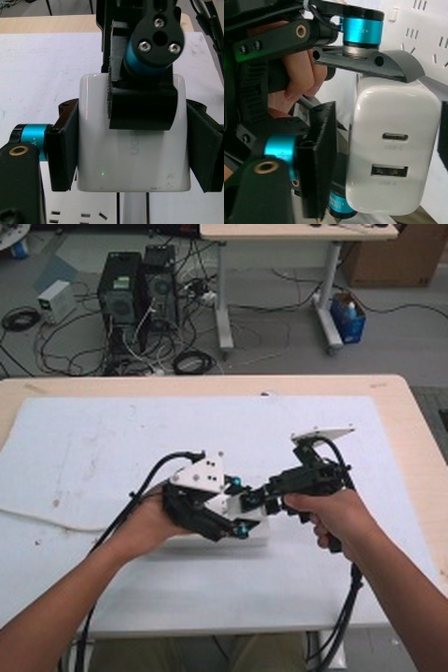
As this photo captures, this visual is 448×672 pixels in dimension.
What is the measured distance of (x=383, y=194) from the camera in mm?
73

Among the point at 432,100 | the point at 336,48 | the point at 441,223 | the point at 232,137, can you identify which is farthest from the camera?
the point at 441,223

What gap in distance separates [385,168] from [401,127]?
1.3 centimetres

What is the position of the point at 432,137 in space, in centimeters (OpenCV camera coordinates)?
(2.5, 0.7, 6.5)

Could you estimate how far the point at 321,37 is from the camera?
88 millimetres

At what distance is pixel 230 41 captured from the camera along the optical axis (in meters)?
0.113

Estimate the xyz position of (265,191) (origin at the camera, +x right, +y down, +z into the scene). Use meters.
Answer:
(-0.019, 0.022, 0.072)

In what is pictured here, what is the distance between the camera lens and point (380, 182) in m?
0.072

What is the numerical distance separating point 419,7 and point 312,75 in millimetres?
118

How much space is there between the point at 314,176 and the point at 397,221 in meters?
0.430

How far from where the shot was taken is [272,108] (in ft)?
0.585

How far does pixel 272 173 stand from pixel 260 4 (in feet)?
0.191

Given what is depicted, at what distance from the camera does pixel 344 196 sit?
9.6 cm

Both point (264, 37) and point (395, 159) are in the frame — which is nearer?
point (395, 159)

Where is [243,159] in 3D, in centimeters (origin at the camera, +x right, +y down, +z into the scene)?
(-4.5, 2.3, 13.0)

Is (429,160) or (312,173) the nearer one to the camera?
(429,160)

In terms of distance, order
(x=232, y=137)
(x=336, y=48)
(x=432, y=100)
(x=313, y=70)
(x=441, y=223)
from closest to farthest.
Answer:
(x=432, y=100), (x=336, y=48), (x=232, y=137), (x=313, y=70), (x=441, y=223)

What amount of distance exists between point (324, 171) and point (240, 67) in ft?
0.190

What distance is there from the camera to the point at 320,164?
0.308 ft

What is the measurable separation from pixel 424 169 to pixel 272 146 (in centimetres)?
5.5

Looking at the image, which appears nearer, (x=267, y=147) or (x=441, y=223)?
(x=267, y=147)

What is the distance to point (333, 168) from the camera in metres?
0.105

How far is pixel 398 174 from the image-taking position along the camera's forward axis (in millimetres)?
70
